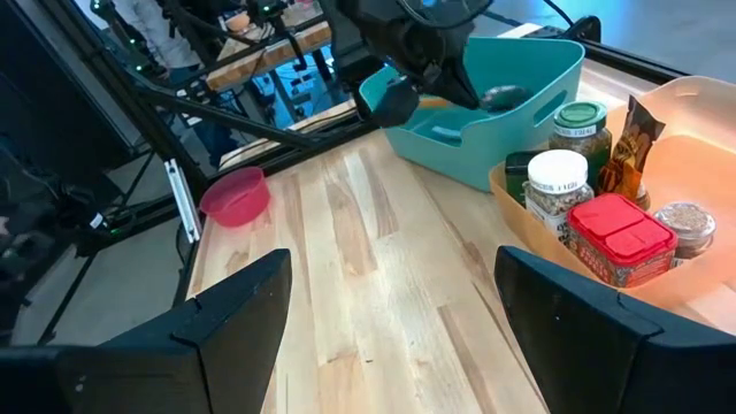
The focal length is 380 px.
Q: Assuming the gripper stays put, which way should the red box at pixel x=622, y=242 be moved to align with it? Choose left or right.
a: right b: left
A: b
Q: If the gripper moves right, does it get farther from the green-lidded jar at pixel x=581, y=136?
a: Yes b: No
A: b
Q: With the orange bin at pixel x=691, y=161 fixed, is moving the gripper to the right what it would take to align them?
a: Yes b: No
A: a
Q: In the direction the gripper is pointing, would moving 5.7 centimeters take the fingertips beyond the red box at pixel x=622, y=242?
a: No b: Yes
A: a
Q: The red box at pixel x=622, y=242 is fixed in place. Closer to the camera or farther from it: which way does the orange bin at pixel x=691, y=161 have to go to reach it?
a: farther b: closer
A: b
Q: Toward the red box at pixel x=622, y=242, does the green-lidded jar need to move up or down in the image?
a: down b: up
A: a
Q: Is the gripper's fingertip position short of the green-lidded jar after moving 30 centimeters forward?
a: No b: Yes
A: a
